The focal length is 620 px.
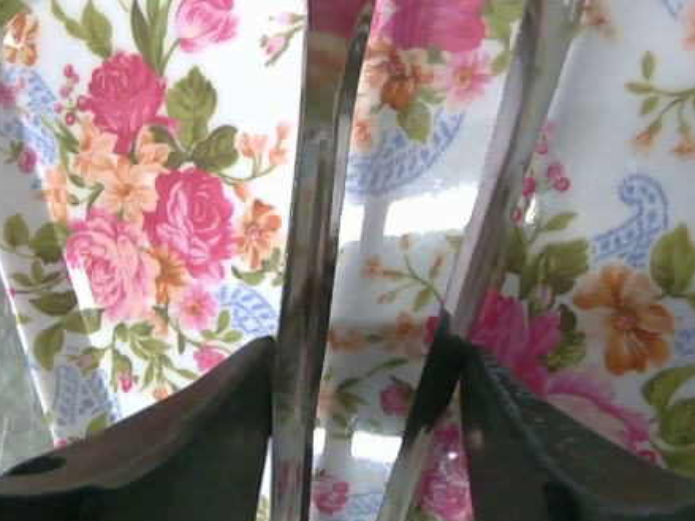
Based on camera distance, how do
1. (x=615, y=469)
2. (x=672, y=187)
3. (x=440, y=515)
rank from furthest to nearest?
(x=440, y=515), (x=672, y=187), (x=615, y=469)

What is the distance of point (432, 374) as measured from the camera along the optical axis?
0.147 meters

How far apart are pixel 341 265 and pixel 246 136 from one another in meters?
0.043

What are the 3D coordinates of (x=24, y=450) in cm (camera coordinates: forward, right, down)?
(21.8, -11.1, 6.5)

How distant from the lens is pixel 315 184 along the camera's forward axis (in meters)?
0.141

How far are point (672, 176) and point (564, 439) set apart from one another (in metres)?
0.075

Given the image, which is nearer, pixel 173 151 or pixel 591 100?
pixel 591 100

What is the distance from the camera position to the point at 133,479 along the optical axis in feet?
0.235

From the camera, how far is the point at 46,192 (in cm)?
19.7

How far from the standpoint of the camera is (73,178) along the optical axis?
192 mm

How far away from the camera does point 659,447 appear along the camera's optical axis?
0.137 metres

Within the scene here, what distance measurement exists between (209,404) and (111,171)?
0.353ft

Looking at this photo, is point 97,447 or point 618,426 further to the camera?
point 618,426

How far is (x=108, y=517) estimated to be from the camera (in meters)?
0.064

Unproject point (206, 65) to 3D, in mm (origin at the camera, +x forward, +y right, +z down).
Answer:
(171, -37, -52)

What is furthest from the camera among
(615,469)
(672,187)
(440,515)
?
(440,515)

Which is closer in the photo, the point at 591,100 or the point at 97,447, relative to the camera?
the point at 97,447

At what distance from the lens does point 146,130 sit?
0.180 metres

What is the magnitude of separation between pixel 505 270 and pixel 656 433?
0.052 m

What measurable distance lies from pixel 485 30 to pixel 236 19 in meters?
0.066

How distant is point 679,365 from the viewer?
0.134 metres

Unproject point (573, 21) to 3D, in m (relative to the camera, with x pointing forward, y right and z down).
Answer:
(0.134, 0.050, -0.053)
